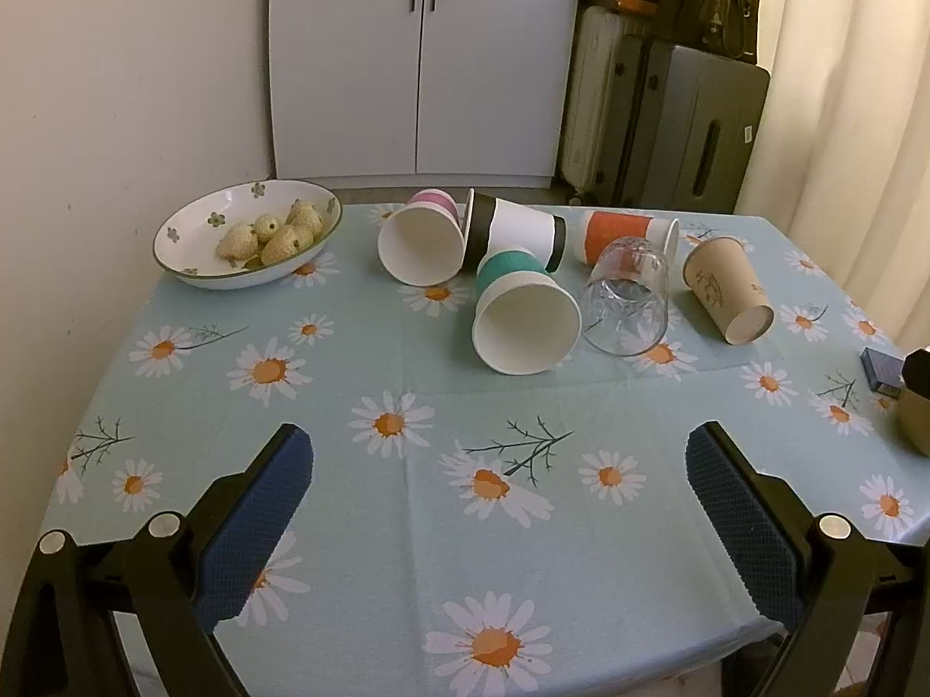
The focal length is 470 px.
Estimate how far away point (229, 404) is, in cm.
28.0
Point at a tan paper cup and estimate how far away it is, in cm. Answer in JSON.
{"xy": [717, 272], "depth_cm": 39.3}
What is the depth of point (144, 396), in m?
0.268
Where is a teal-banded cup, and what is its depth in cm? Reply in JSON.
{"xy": [527, 323], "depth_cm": 32.4}
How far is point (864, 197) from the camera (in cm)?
84.0
